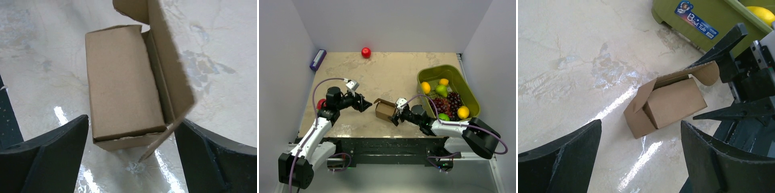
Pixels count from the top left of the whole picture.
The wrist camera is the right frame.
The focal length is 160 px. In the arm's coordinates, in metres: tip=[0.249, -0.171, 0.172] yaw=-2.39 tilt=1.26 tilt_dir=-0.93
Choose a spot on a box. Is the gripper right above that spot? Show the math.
Box: pixel (670, 106)
Spot straight below the gripper: (614, 143)
Error right in the image ≈ 0.067 m
Error up in the image ≈ 0.047 m
Image right, in the arm's axes = (cos(yaw), sin(yaw)) = (cos(-2.39), sin(-2.39)) = (-0.731, -0.683)
Image up, in the arm's axes = (-sin(yaw), cos(yaw)) = (0.683, -0.731)
Move = error right × image right + error up × image up = 0.067 × (-0.731, -0.683) + 0.047 × (0.683, -0.731) = (-0.017, -0.080) m
Target = tip + move = (0.249, -0.171) + (-0.017, -0.080) = (0.232, -0.251) m
Length of the move = √((-0.017)² + (-0.080)²) = 0.082 m
Lined up (within 0.02 m)? 0.082 ≥ 0.02, so no
